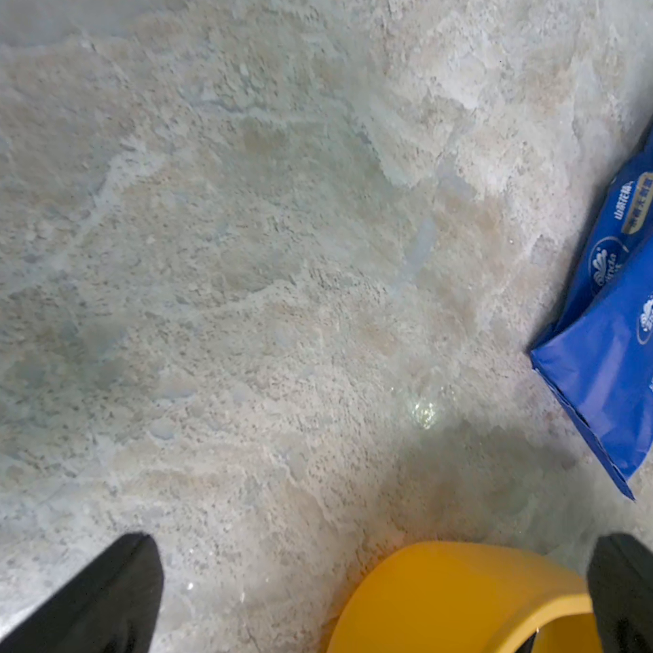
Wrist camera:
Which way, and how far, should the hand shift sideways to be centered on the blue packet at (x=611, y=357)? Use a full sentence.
Measured left/right from the fingertips, the blue packet at (x=611, y=357) sits 12.0 cm to the right.

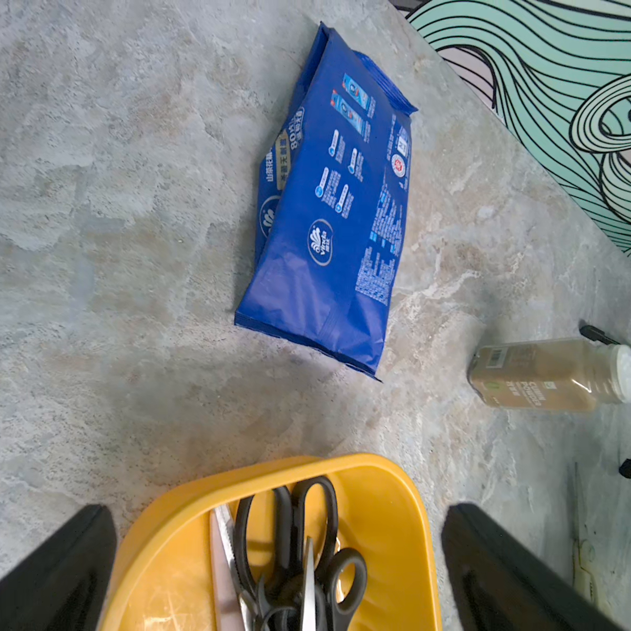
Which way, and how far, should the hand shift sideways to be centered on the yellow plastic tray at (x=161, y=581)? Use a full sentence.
Measured left/right from the fingertips, the yellow plastic tray at (x=161, y=581) sits 6.0 cm to the left.

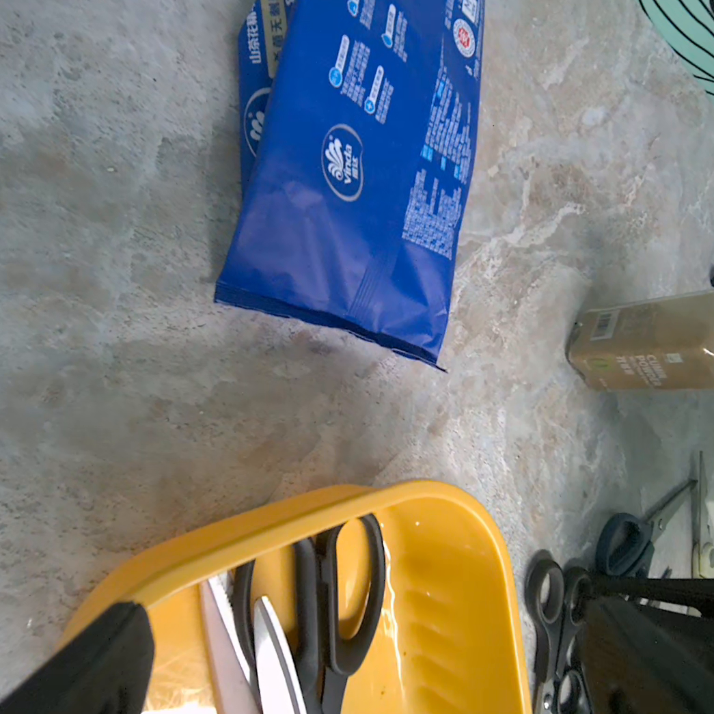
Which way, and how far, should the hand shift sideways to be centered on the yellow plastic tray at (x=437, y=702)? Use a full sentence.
Measured left/right from the fingertips, the yellow plastic tray at (x=437, y=702) sits 3.3 cm to the right.

